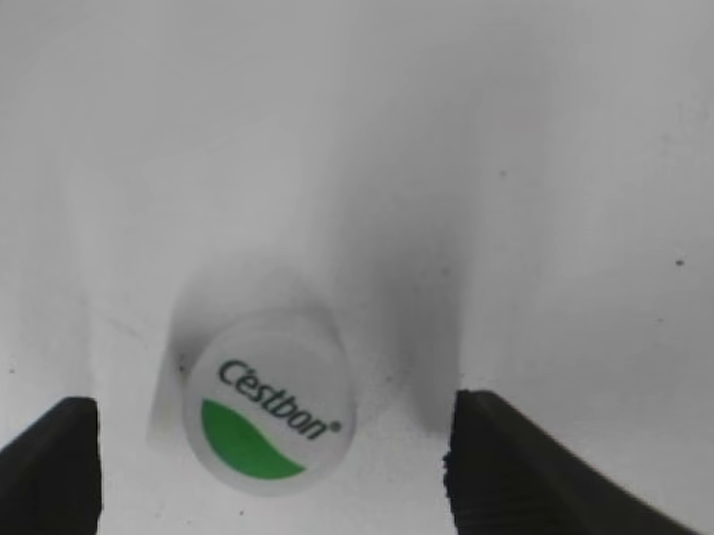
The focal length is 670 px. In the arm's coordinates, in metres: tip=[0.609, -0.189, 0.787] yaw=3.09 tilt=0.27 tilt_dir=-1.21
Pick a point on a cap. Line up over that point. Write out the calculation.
Cap: at (269, 401)
Where the gripper would land: (276, 445)
Error right in the image ~ 0.000 m
Error up in the image ~ 0.011 m
Image right, in the arm's axes = (cos(yaw), sin(yaw)) = (cos(3.09), sin(3.09)) = (-0.999, 0.052)
Image up, in the arm's axes = (-sin(yaw), cos(yaw)) = (-0.052, -0.999)
Move = error right * image right + error up * image up = 0.000 * (-0.999, 0.052) + 0.011 * (-0.052, -0.999) = (-0.001, -0.011) m
Target = tip + move = (0.609, -0.189) + (-0.001, -0.011) = (0.608, -0.200) m
Length of the move = sqrt((-0.001)**2 + (-0.011)**2) = 0.011 m
Lined up before the move (within 0.02 m)? 0.011 < 0.02, so yes
